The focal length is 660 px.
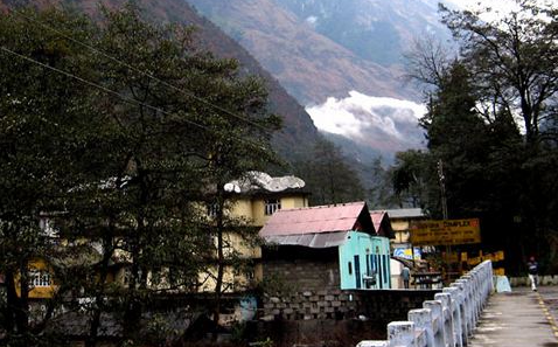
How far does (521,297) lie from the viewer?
2815cm

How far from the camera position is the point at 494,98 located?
47393 mm

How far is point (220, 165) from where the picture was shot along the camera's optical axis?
2801 cm

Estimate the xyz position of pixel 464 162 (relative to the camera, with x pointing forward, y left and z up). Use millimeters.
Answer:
(46787, -13106, 750)

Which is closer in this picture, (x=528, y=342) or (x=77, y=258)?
(x=528, y=342)

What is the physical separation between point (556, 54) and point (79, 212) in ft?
107

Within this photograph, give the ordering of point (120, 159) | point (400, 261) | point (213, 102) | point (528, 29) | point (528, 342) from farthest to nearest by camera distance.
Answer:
point (400, 261), point (528, 29), point (213, 102), point (120, 159), point (528, 342)

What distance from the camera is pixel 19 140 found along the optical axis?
19914 millimetres

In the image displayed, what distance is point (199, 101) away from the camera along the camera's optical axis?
26.0 meters

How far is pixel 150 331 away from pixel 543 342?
41.5 feet

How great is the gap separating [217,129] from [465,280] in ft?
46.3

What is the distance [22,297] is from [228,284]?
939cm

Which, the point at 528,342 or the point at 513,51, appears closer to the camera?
the point at 528,342

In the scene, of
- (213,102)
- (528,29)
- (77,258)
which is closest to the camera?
(77,258)

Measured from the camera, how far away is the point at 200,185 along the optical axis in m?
25.6

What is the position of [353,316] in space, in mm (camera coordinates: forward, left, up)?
(37696, -4226, -8132)

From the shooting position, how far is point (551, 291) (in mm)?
32100

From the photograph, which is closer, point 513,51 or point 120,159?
point 120,159

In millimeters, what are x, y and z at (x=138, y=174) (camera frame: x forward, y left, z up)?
(25018, 5391, -44)

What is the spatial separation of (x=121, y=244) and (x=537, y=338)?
13.9 metres

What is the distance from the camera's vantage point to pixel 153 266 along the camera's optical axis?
74.1 feet

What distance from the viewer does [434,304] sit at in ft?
31.4

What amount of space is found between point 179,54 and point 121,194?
23.5ft
